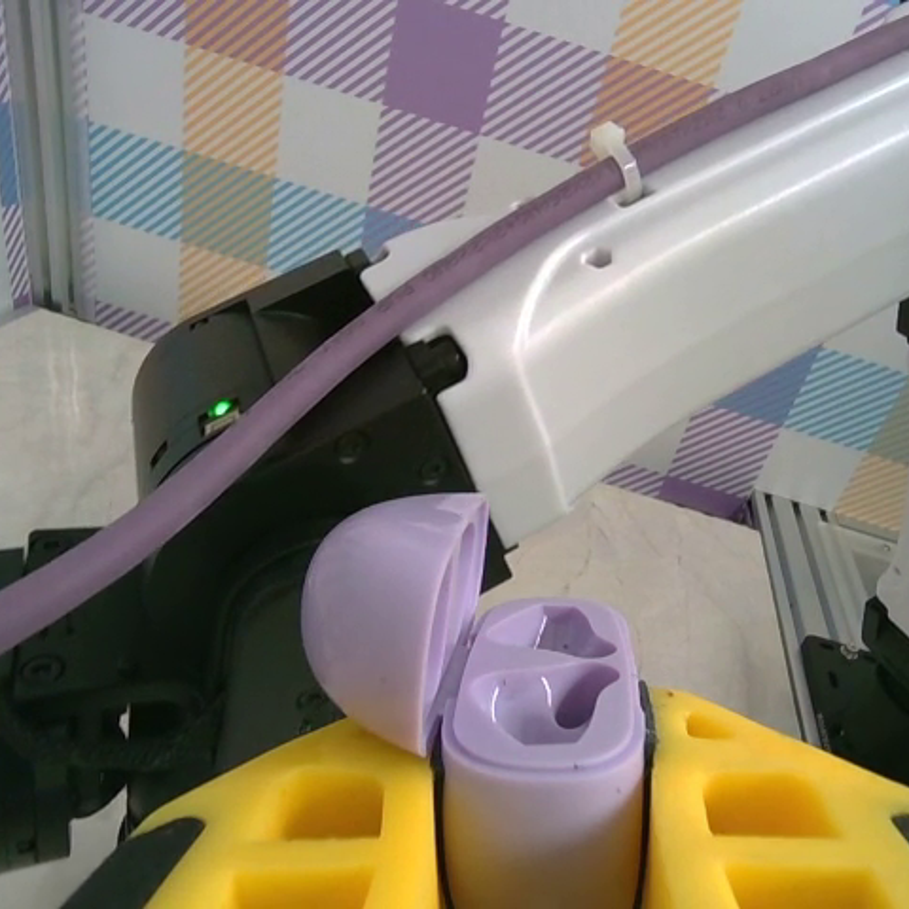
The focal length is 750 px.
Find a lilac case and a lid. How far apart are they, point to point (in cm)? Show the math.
Lilac case: pixel (527, 692), depth ~ 7.5 cm
Lid: pixel (396, 572), depth ~ 6.9 cm
Offset across the image ~ 1.8 cm
Depth offset = 7.5 - 6.9 = 0.6 cm
Total distance = sqrt(offset across the image**2 + depth offset**2) = sqrt(1.8**2 + 0.6**2) = 1.9 cm
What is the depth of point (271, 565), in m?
0.135
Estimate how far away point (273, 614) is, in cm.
13.3
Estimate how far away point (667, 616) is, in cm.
56.3
